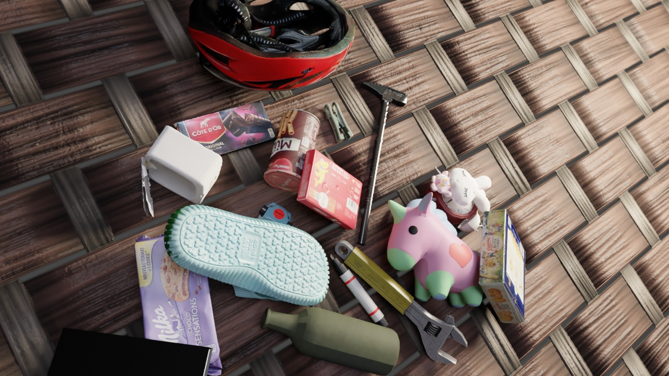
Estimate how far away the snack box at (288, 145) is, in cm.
80.0
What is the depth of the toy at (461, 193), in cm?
85.2
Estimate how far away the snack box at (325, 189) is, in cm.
79.0
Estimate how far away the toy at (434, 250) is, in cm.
81.7
